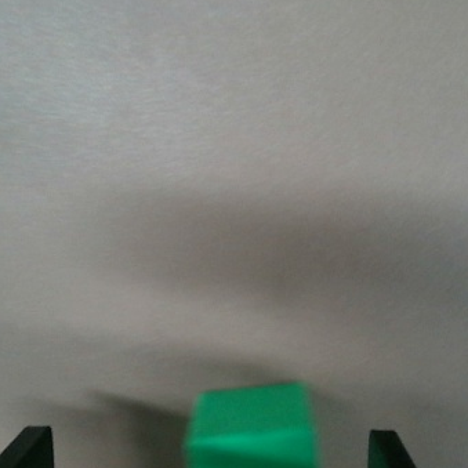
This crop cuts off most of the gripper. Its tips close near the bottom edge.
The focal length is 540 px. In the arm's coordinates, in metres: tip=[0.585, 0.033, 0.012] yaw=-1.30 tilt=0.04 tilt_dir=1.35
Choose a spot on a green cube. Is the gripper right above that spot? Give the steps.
Green cube: at (251, 442)
Spot straight below the gripper: (212, 463)
Gap right in the image: about 0.013 m
Gap up in the image: about 0.017 m
Image right, in the arm's axes = (cos(yaw), sin(yaw)) = (cos(-1.30), sin(-1.30)) = (0.267, -0.964)
Image up, in the arm's axes = (-sin(yaw), cos(yaw)) = (0.964, 0.267)
Move = gap right * image right + gap up * image up = 0.013 * (0.267, -0.964) + 0.017 * (0.964, 0.267) = (0.020, -0.008) m
Target = tip + move = (0.585, 0.033) + (0.020, -0.008) = (0.605, 0.025) m
Distance to move = sqrt(0.020^2 + (-0.008)^2) = 0.022 m
Lined up (within 0.02 m)? 0.022 >= 0.02, so no
